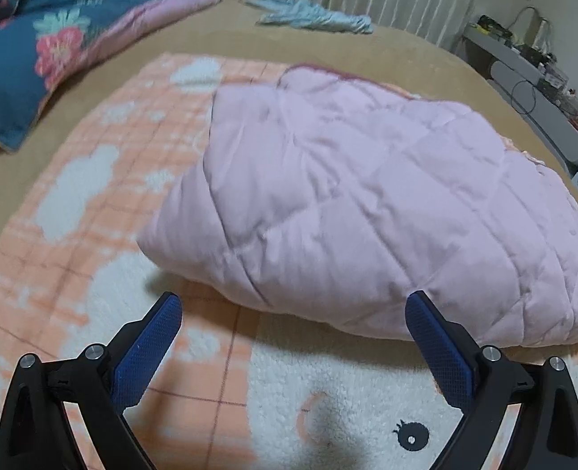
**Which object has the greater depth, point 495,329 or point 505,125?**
point 505,125

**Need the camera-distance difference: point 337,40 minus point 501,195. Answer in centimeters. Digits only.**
51.3

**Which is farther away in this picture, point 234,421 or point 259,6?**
point 259,6

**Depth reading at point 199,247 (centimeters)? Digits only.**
14.8

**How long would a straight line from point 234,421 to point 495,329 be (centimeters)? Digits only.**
18.7

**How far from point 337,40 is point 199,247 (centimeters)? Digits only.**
82.0

